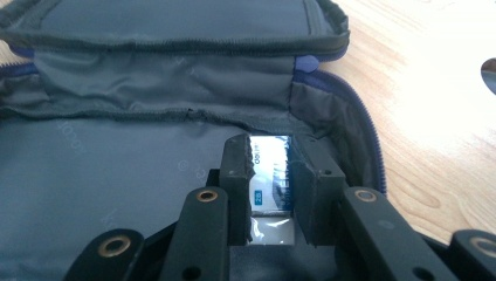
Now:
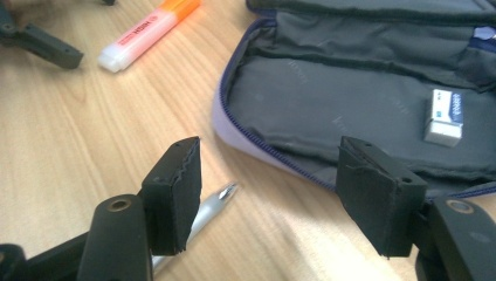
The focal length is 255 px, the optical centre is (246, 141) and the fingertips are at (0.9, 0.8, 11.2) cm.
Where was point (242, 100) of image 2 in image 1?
out of view
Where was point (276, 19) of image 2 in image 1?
[34, 62]
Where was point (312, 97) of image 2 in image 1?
[82, 182]
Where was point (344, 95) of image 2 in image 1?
[131, 170]
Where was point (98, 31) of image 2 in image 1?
out of view
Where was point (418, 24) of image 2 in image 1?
[227, 55]
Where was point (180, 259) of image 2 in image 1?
out of view
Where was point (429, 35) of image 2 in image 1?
[246, 69]
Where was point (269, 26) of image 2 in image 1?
[25, 73]
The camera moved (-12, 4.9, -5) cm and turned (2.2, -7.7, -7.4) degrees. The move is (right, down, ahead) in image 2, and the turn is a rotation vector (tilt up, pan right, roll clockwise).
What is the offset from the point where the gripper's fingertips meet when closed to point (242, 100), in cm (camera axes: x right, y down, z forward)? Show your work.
Match in image 1: out of view, so can't triangulate
Depth ≈ 18.6 cm
Right of the camera = (x − centre x) × depth / focal length = (242 − 246) × 18.6 / 255 = -0.3 cm
Down from the camera = (y − centre y) × depth / focal length = (100 − 141) × 18.6 / 255 = -3.0 cm
From the fingertips = (right, down, depth) − fingertips = (-0.3, -3.0, 18.6) − (0.9, 0.8, 11.2) = (-1.2, -3.8, 7.4) cm
Between the fingers? no
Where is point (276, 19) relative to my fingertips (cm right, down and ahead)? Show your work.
Match in image 1: (34, 62)
Lens distortion: small
Corrected for the turn = (34, 62) rotated by (-2.2, 7.7, 7.4) degrees = (98, 57)
Parallax in x = 98 − 276 = -178 px
Pixels from centre = 98 − 246 = -148 px
Depth = (focal length × move right − pixels from centre × move ahead) / parallax = (255 × (-12) − (-148) × (-5)) / (-178) = (-3060 − 740) / (-178) = -3800 / (-178) = 21.3 cm
Right of the camera = (x − centre x) × depth / focal length = (276 − 246) × 21.3 / 255 = 2.5 cm
Down from the camera = (y − centre y) × depth / focal length = (19 − 141) × 21.3 / 255 = -10.2 cm
From the fingertips = (right, down, depth) − fingertips = (2.5, -10.2, 21.3) − (0.9, 0.8, 11.2) = (1.6, -11.0, 10.1) cm
Between the fingers? no
